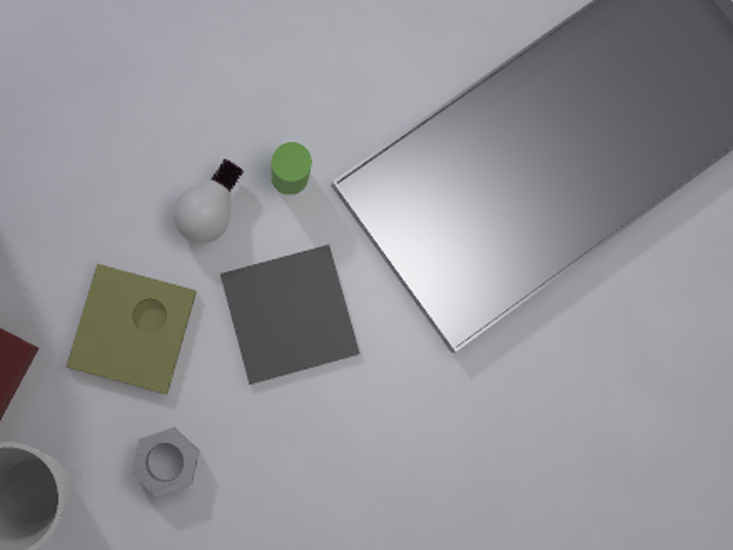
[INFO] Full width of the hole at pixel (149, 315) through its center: 2.3 cm
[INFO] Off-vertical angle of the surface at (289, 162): 90 deg
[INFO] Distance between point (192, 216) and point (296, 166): 7.4 cm
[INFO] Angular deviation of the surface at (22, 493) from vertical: 90 deg
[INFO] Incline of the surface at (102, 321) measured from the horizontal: 0 deg
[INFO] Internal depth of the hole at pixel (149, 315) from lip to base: 0.6 cm
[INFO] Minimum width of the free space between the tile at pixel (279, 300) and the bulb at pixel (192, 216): 2.3 cm
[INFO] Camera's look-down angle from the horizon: 82 deg
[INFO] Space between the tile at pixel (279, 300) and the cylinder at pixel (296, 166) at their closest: 4.0 cm
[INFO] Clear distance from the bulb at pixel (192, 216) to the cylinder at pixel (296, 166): 1.8 cm
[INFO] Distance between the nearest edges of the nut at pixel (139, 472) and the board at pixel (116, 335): 2.2 cm
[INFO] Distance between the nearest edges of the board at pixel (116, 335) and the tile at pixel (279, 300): 1.8 cm
